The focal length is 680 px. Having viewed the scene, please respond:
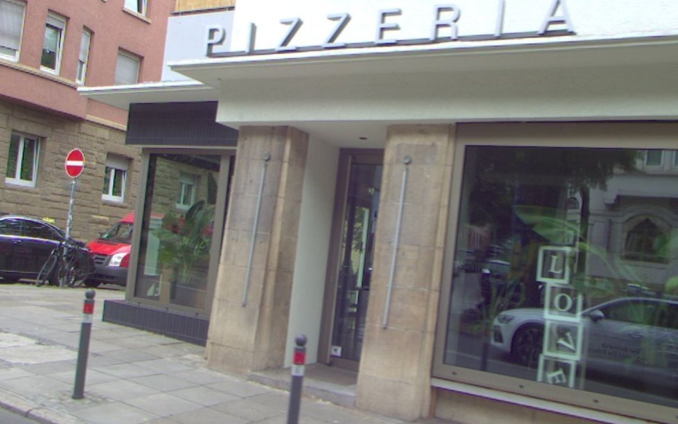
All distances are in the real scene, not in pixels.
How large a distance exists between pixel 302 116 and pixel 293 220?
1.09m

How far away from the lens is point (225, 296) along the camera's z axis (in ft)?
23.8

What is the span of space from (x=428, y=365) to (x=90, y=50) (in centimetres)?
2075

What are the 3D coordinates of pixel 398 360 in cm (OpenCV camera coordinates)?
(54, 130, 617)

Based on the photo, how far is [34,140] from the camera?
2247cm

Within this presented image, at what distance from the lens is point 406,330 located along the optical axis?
6.22 m

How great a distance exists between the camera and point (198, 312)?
8.61 m

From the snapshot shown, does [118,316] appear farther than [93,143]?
No

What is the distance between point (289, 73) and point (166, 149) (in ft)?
9.67

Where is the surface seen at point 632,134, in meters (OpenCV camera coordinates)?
(2.38, -0.61, 5.63)

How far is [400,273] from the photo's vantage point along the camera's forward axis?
6334mm

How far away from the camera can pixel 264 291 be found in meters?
7.03

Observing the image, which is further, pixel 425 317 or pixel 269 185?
pixel 269 185

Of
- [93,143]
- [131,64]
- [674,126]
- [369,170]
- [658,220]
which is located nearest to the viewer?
[674,126]

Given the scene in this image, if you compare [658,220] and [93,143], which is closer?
[658,220]

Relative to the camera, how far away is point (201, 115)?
874 cm

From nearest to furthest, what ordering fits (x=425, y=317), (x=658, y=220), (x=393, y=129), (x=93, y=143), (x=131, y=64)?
(x=425, y=317) < (x=393, y=129) < (x=658, y=220) < (x=93, y=143) < (x=131, y=64)

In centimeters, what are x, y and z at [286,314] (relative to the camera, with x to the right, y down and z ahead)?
(-57, 107, 730)

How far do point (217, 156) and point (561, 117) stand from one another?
14.8 feet

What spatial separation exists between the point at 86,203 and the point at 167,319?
16702 mm

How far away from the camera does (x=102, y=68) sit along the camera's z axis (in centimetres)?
2430

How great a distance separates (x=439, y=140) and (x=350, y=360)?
3.38 metres

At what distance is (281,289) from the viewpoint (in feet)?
23.6
